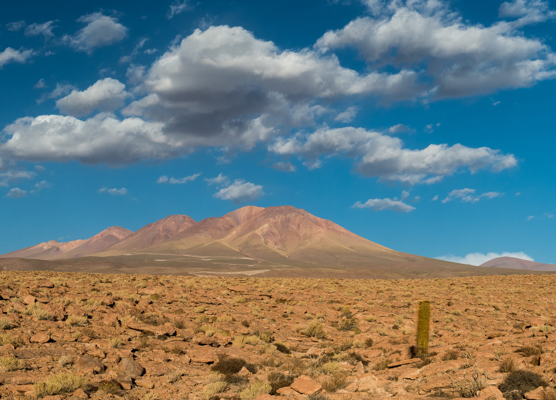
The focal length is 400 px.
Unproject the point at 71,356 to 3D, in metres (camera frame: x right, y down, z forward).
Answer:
(-7.00, 5.30, 13.41)

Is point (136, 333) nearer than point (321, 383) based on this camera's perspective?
No

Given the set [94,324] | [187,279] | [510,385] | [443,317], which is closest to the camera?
[510,385]

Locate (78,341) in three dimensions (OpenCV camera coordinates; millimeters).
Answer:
(-7574, 5395, 15023)

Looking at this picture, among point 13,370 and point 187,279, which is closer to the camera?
point 13,370

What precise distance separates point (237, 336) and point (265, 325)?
362cm

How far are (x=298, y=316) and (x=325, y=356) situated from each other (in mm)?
8013

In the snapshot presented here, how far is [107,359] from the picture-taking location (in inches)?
535

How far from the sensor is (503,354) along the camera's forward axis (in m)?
13.4

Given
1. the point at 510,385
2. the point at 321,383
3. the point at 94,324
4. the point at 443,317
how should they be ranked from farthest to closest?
the point at 443,317 > the point at 94,324 > the point at 321,383 > the point at 510,385

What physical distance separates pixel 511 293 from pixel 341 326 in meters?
24.0

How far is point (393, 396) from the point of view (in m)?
11.4

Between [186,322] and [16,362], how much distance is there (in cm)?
894

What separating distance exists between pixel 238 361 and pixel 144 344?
4.07 m

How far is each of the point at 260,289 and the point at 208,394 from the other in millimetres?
21164

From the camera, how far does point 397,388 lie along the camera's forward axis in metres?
12.0

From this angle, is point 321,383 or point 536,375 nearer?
point 536,375

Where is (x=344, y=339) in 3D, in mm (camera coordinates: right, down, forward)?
(3332, 7028, 19938)

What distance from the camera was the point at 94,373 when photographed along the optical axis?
1241cm

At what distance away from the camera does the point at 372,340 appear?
19469mm

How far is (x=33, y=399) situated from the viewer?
33.1 feet

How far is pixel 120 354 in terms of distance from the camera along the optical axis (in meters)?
14.3

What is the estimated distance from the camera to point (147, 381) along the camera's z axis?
12672 millimetres
